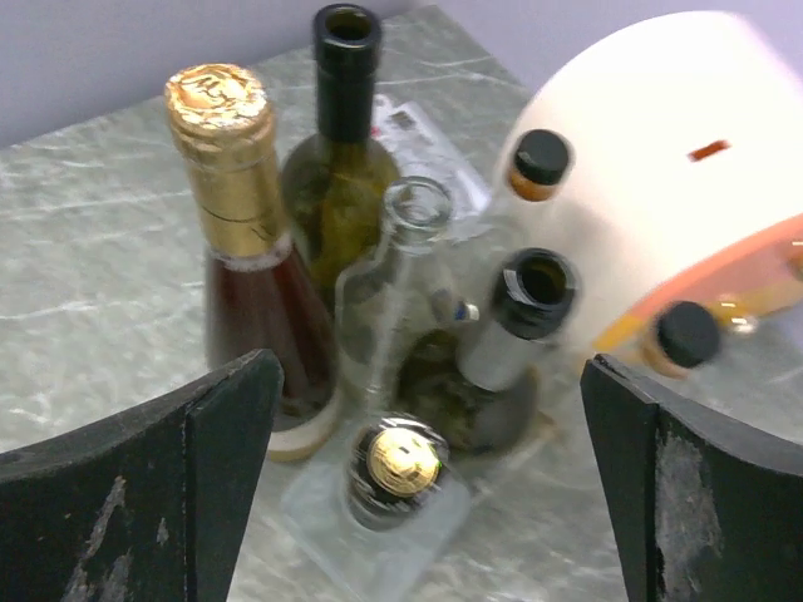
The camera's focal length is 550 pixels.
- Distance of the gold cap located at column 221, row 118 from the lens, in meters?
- 0.149 m
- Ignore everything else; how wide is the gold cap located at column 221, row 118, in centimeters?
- 2.6 cm
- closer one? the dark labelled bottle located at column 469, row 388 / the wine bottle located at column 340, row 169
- the dark labelled bottle
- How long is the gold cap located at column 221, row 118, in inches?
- 2.7 in
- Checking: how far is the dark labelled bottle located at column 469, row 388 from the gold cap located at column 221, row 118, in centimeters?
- 14.7 cm
